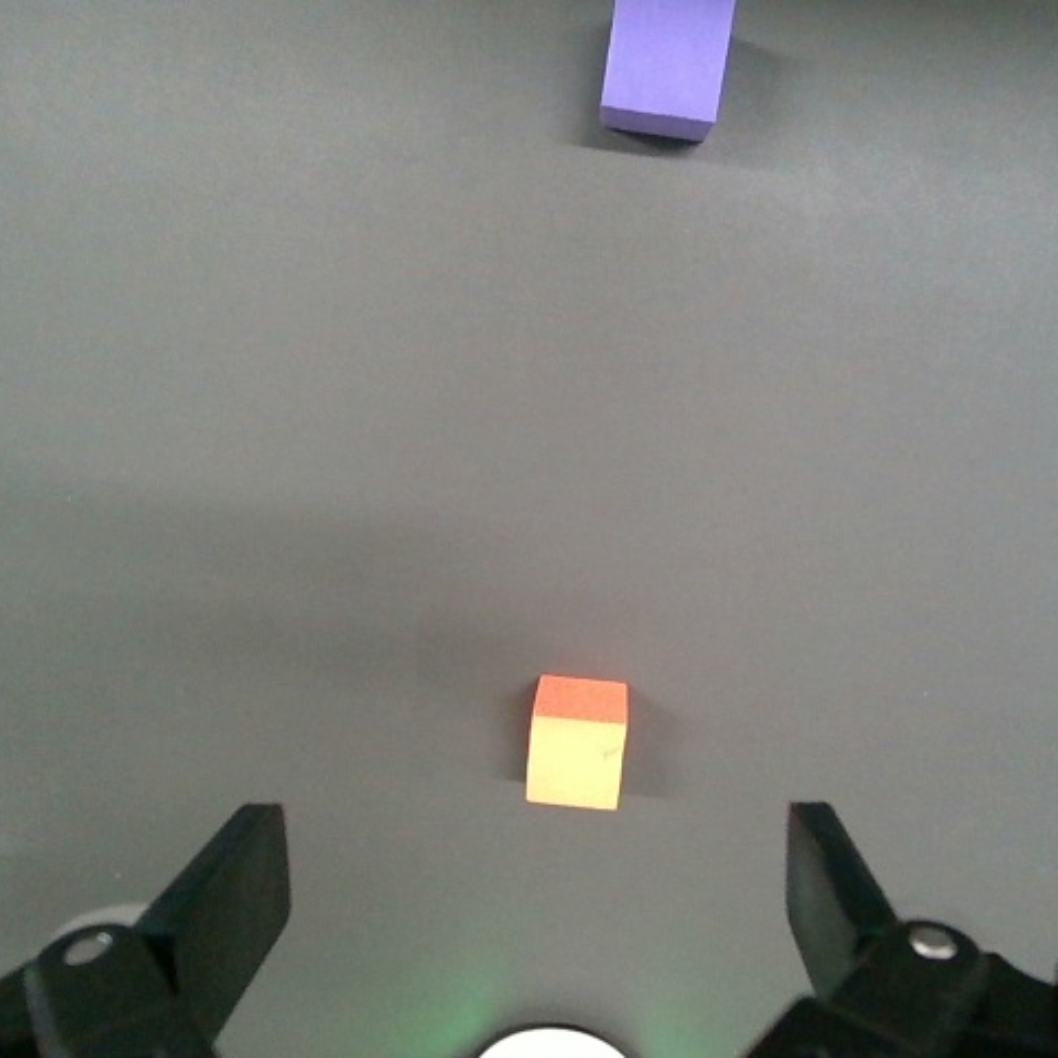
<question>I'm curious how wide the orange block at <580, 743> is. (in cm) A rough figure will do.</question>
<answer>Roughly 6 cm.</answer>
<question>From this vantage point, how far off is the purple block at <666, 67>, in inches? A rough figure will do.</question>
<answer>Depth: 17 in.</answer>
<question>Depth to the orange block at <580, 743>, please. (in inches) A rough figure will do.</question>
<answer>Somewhere near 21 in.</answer>
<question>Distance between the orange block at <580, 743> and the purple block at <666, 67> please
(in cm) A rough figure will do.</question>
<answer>Approximately 39 cm.</answer>
